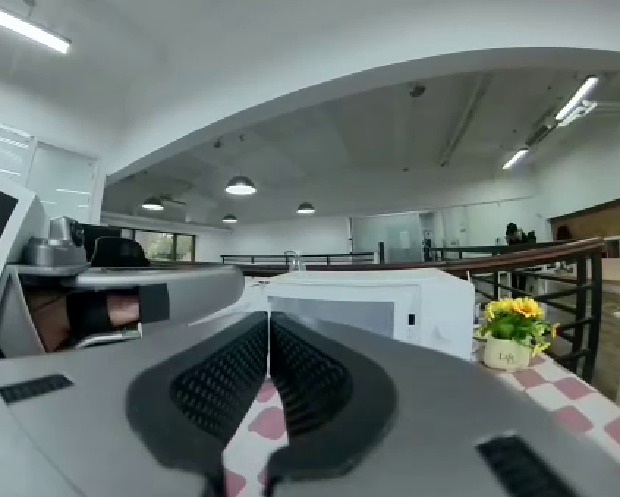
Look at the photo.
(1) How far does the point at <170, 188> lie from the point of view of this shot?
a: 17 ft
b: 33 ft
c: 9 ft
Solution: a: 17 ft
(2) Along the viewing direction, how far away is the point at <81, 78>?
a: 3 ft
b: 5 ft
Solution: b: 5 ft
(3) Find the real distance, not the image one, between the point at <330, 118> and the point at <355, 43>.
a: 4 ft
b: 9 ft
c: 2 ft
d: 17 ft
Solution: b: 9 ft
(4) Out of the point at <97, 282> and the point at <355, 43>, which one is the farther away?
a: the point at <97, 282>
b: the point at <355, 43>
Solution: b: the point at <355, 43>
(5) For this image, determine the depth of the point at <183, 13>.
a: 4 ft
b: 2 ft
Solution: a: 4 ft
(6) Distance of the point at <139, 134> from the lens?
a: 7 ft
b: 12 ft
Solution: a: 7 ft
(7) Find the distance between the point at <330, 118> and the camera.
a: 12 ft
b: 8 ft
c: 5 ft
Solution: a: 12 ft
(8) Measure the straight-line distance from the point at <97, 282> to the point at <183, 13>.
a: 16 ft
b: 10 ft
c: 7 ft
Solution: b: 10 ft
